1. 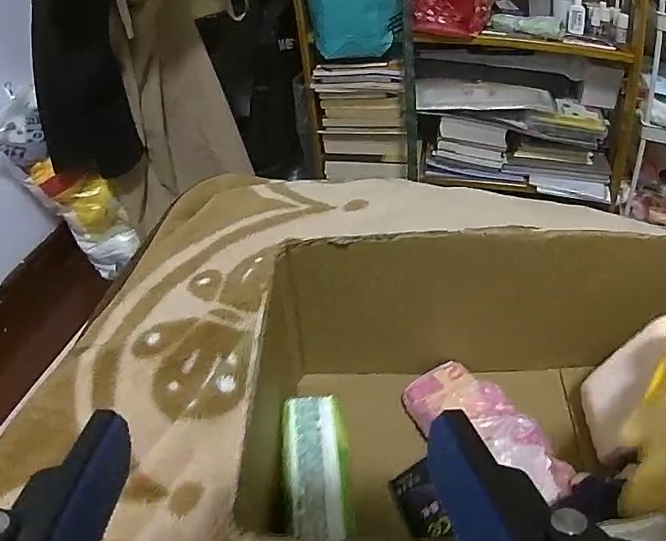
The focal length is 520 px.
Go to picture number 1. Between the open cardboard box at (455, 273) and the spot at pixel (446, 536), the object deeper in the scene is the open cardboard box at (455, 273).
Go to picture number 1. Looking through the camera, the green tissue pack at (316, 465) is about 8.4 in away.
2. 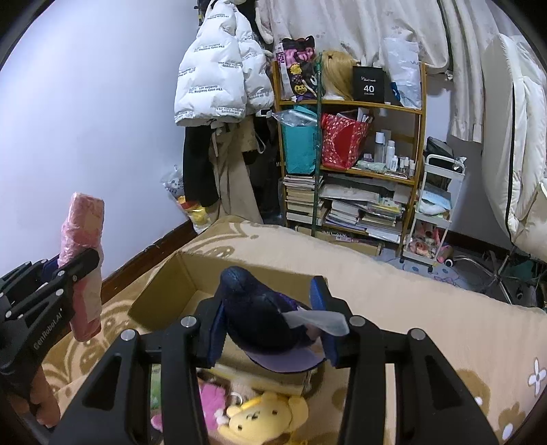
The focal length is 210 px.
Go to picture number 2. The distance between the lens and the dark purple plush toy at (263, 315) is 3.3 in.
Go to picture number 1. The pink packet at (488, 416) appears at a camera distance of 10.3 in.
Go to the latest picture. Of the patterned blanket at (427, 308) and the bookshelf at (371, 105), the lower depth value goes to the patterned blanket.
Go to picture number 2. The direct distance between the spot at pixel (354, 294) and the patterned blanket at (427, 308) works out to 6.4 in.
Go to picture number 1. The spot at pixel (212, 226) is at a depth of 19.9 in.
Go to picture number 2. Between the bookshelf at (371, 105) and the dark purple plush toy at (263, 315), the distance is 37.1 in.
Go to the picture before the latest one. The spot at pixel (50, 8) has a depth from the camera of 29.2 in.
